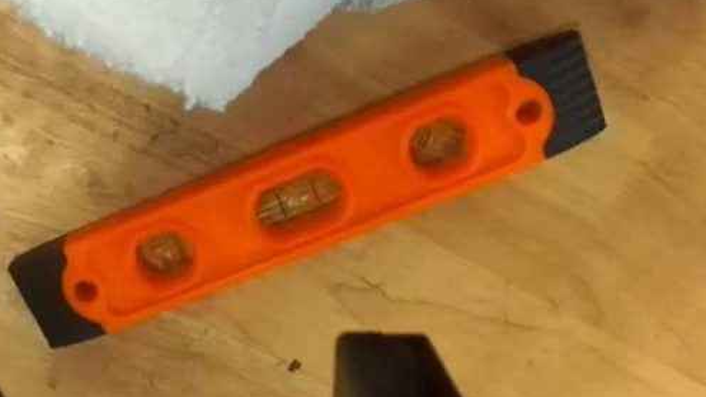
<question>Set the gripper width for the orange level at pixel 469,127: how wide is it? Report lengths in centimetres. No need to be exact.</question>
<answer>4 cm</answer>
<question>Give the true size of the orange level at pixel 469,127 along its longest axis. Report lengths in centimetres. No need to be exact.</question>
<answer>23 cm</answer>
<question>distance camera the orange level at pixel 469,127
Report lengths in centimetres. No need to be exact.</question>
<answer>38 cm</answer>
